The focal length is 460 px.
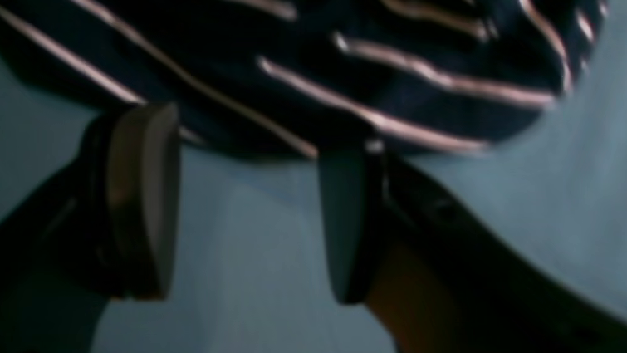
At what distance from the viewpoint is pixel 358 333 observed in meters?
0.231

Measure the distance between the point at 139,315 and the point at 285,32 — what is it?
14.2 centimetres

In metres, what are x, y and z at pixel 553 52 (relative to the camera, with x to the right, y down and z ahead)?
(0.120, -0.064, 0.251)

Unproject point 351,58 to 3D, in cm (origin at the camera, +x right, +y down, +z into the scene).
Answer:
(1.7, -5.7, 22.2)

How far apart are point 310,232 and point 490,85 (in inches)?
4.77

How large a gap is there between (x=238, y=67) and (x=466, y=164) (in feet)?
0.461

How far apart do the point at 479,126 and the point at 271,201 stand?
0.399 ft

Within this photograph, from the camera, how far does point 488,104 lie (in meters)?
0.255

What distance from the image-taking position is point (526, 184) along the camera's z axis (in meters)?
0.286

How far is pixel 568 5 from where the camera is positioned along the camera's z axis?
0.817ft

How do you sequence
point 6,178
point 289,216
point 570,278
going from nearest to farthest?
point 6,178, point 289,216, point 570,278

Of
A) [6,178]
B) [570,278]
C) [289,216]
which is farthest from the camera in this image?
[570,278]

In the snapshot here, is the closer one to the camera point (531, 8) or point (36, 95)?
point (36, 95)

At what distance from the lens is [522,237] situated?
0.283m

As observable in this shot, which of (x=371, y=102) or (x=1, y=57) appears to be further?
(x=371, y=102)

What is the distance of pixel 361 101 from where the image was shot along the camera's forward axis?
9.13 inches

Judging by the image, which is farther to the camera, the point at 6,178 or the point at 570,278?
the point at 570,278

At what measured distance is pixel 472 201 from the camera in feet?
0.884

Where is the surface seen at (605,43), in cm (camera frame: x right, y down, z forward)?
(18.5, -8.6, 32.0)

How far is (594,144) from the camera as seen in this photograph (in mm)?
310

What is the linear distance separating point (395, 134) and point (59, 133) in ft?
0.534

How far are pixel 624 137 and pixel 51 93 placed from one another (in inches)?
13.34

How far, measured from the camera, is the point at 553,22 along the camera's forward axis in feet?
0.813
